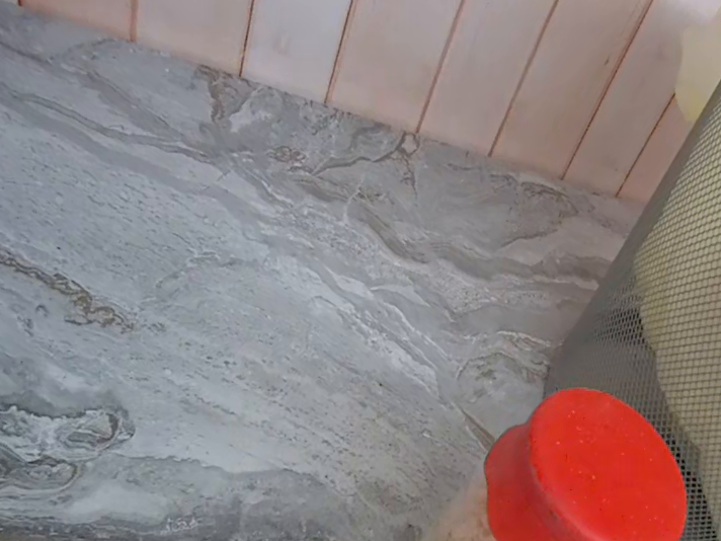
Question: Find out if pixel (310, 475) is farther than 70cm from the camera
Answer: No.

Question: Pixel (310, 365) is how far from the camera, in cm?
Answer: Around 37.8cm.

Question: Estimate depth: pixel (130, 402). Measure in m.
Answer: Around 0.336m.

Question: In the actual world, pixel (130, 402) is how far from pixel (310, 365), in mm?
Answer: Around 87mm.

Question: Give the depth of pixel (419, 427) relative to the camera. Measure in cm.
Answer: Around 36.8cm.

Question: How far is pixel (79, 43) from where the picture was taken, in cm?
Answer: Around 50.9cm.

